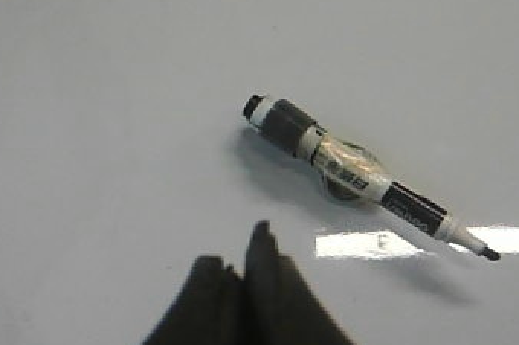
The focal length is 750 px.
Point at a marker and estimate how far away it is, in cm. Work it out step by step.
Location: (348, 168)
Edges: (246, 104), (488, 258)
Size in pixels = √((488 − 246)² + (258 − 104)²) = 287 px
Physical size ≈ 13.6 cm
Depth = focal length × physical size ÷ size in pixels = 750 × 13.6 ÷ 287 = 35.5 cm
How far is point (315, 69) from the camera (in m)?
0.395
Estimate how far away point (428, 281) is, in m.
0.368
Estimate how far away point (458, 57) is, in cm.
39.4
